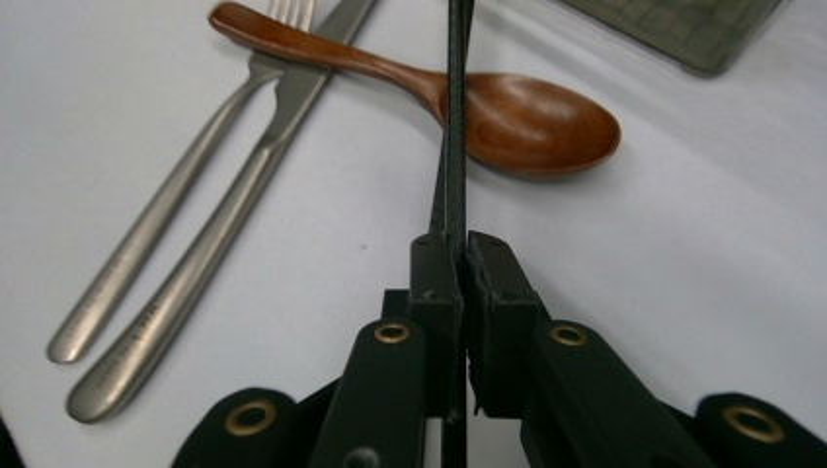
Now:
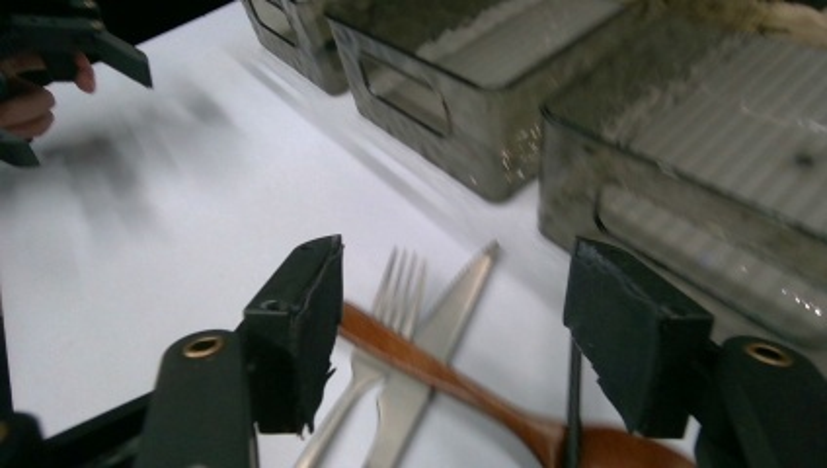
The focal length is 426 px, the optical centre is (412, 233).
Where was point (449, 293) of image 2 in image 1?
[346, 0]
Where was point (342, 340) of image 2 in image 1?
[238, 48]
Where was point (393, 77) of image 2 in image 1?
out of view
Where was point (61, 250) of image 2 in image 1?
out of view
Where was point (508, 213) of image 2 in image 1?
out of view
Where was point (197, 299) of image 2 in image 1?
[75, 28]
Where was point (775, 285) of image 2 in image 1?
out of view
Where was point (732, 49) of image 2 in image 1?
out of view
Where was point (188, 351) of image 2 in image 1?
on the gripper
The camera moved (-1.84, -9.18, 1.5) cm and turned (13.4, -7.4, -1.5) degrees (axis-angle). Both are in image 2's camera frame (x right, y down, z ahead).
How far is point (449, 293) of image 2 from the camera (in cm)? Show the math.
In image 1: (346, 0)
Lens distortion: small
With the camera's turn undone = (346, 0) rotated by (-13.4, 7.4, 1.5) degrees = (409, 118)
Parallax in y = 118 - 293 = -175 px
Pixels from centre = 118 - 233 = -115 px
Depth = (focal length * move down - pixels from centre * move ahead) / parallax = (426 * (-9.18) - (-115) * 1.5) / (-175) = (-3910.68 - (-172.5)) / (-175) = -3738.18 / (-175) = 21.4 cm
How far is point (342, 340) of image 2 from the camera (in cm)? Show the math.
In image 1: (238, 48)
Lens distortion: small
With the camera's turn undone = (238, 48) rotated by (-13.4, 7.4, 1.5) degrees = (312, 159)
Parallax in y = 159 - 340 = -181 px
Pixels from centre = 159 - 233 = -74 px
Depth = (focal length * move down - pixels from centre * move ahead) / parallax = (426 * (-9.18) - (-74) * 1.5) / (-181) = (-3910.68 - (-111)) / (-181) = -3799.68 / (-181) = 21.0 cm
